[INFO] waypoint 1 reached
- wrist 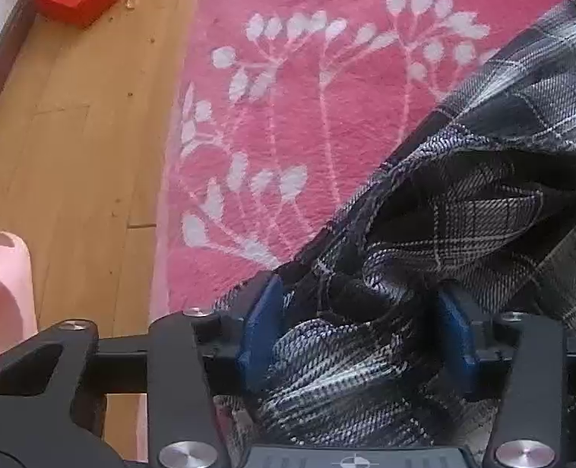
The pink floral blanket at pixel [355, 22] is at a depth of 27 centimeters.
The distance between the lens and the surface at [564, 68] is 19 centimeters.
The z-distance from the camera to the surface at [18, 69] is 105 centimeters.
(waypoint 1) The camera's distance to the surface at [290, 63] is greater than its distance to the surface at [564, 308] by 11 centimeters.
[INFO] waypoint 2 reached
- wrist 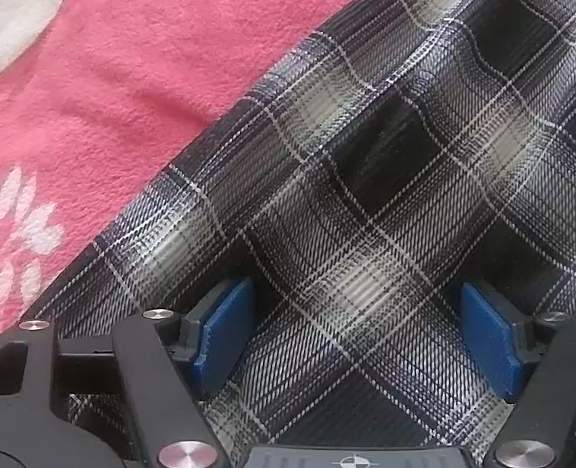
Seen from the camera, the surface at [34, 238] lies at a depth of 20 centimeters.
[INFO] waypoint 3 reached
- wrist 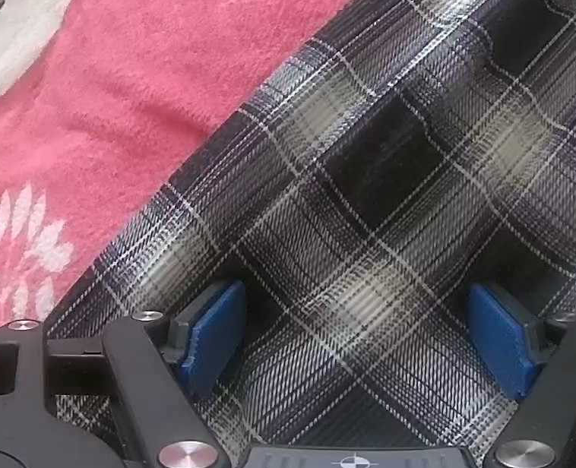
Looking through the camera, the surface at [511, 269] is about 14 centimeters away.
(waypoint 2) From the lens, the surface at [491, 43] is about 16 centimeters away.
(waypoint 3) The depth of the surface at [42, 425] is 7 centimeters.
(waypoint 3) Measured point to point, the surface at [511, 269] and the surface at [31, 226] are 18 centimeters apart.
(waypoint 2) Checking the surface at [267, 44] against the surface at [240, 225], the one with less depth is the surface at [240, 225].
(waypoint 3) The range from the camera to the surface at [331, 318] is 15 centimeters.
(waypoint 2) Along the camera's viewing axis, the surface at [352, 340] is 15 centimeters out.
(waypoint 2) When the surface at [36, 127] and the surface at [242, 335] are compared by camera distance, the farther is the surface at [36, 127].
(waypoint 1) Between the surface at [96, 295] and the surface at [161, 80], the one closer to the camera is the surface at [96, 295].
